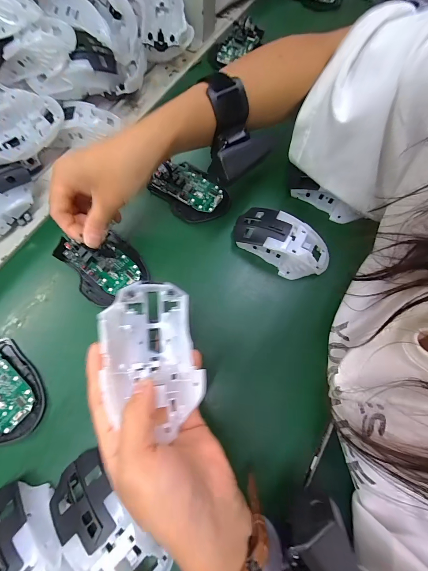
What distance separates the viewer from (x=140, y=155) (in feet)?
0.769

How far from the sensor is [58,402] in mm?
269

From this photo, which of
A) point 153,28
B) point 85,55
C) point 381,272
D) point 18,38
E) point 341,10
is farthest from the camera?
point 341,10

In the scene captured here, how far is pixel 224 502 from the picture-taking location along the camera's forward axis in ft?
0.527

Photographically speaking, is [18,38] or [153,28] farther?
[153,28]

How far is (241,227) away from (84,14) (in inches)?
13.13

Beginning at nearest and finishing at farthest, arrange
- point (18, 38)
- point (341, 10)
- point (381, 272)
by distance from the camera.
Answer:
point (381, 272) < point (18, 38) < point (341, 10)

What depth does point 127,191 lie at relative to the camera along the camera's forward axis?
0.810 feet

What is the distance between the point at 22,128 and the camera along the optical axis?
0.346m

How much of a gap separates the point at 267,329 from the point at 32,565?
283 millimetres

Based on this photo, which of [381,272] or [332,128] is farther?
[332,128]

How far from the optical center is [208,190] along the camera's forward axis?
347mm

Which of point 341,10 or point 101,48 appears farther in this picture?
point 341,10

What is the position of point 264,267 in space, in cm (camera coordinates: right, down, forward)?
(6.1, -2.2, 32.6)

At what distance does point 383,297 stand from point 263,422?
17.0 cm

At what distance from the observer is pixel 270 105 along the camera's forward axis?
28.7cm

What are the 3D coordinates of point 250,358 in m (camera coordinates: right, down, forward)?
(0.044, 0.088, 0.320)

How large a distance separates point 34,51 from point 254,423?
48.5cm

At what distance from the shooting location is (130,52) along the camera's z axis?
38.9 cm

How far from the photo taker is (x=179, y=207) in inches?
13.53

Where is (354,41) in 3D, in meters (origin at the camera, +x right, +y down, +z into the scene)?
(0.127, -0.220, 0.243)

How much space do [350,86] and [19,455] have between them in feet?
1.488

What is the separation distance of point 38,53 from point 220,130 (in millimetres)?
246
